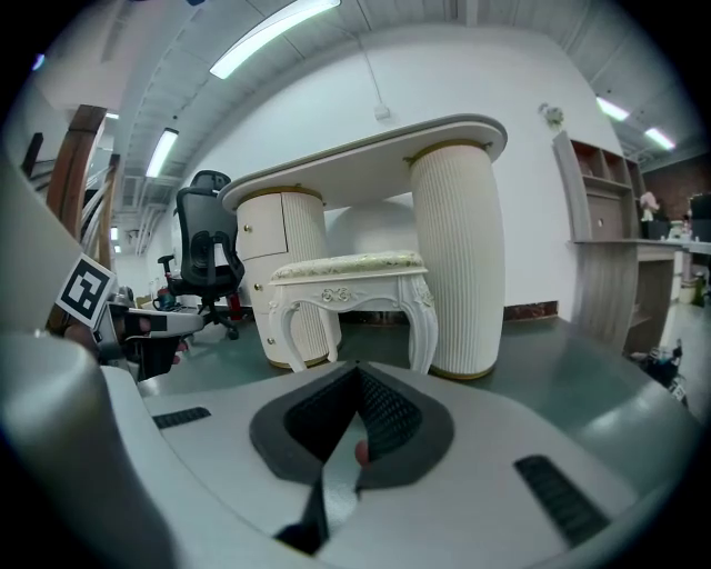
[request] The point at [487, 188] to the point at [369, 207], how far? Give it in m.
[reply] about 0.593 meters
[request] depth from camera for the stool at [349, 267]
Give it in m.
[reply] about 0.299 meters
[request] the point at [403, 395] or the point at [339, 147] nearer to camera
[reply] the point at [403, 395]
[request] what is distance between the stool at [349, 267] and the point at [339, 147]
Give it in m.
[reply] about 0.317 meters
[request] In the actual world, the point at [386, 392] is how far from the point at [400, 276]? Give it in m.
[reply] about 0.216 meters
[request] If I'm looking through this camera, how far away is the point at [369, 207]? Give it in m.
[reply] about 0.829 meters
